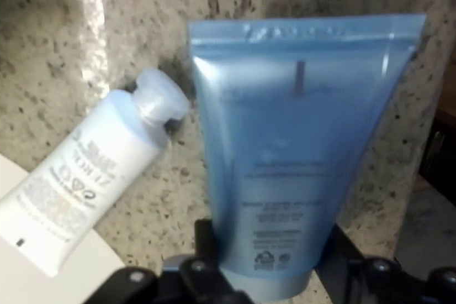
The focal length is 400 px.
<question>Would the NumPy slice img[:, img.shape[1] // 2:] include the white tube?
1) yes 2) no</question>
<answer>2</answer>
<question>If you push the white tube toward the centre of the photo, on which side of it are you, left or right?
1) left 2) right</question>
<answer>1</answer>
